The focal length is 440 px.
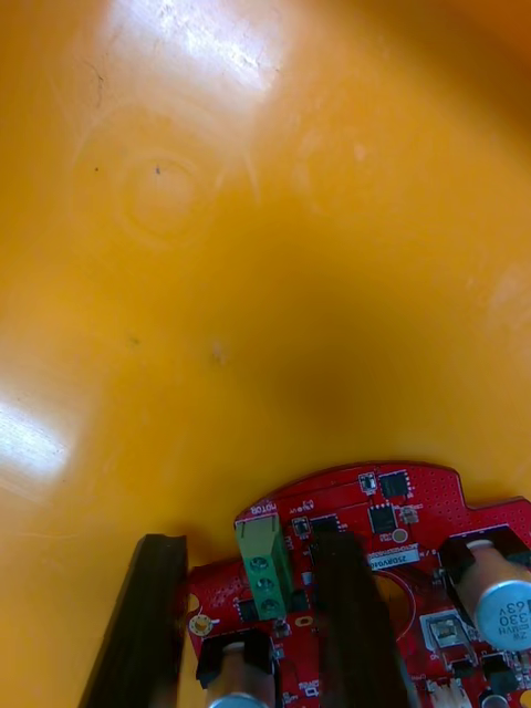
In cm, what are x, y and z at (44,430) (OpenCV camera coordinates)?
(-4.9, 2.0, 10.1)

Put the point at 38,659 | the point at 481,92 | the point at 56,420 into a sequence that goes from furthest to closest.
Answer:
the point at 38,659 → the point at 56,420 → the point at 481,92

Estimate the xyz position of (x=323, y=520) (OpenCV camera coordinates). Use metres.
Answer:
(0.016, 0.042, 0.103)

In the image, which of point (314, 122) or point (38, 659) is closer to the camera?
point (314, 122)

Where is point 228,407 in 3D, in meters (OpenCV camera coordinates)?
(-0.006, 0.015, 0.099)

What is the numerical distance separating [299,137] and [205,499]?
8.3cm

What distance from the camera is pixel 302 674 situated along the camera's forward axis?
0.355 feet

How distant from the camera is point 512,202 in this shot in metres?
0.085

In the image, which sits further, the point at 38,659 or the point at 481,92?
the point at 38,659

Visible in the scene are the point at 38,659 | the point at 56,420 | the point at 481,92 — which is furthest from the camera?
the point at 38,659

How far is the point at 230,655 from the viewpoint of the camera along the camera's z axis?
102mm

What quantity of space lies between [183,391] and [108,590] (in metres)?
0.062

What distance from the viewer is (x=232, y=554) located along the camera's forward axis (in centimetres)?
11.1

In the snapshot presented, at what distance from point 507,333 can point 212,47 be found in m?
0.082

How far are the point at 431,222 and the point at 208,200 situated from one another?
45 mm

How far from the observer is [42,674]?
124 millimetres

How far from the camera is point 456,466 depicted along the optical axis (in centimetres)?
10.3

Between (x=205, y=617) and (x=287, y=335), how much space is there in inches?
2.89

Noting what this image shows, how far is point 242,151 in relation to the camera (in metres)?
0.083

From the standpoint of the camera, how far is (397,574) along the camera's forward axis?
0.104 m

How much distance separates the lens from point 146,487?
0.345ft

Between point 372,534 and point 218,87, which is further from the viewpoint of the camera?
point 372,534
